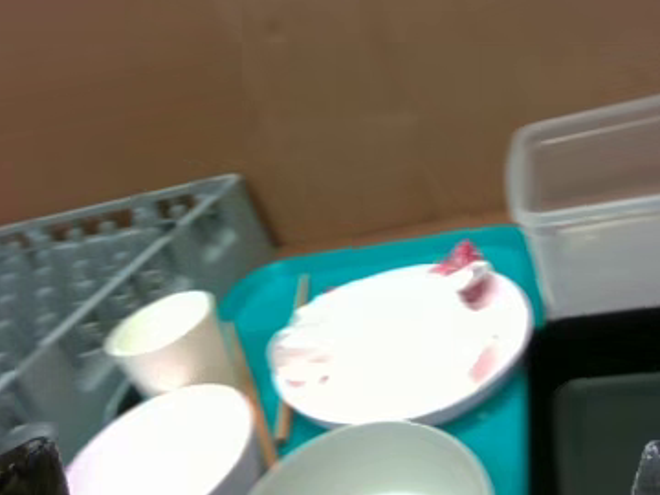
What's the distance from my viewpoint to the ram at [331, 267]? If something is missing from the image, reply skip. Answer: skip
